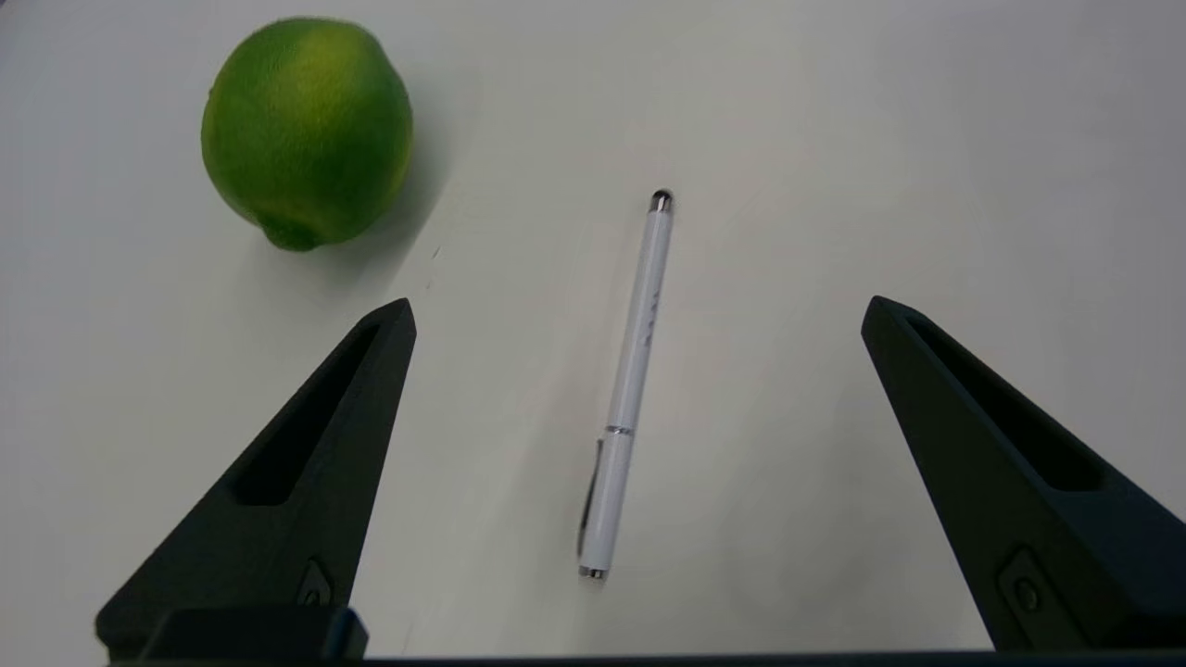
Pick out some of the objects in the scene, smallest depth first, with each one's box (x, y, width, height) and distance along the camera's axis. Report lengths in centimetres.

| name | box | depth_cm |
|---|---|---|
| green lime | [201, 18, 211, 233] | 18.8 |
| white pen | [578, 190, 96, 389] | 19.8 |

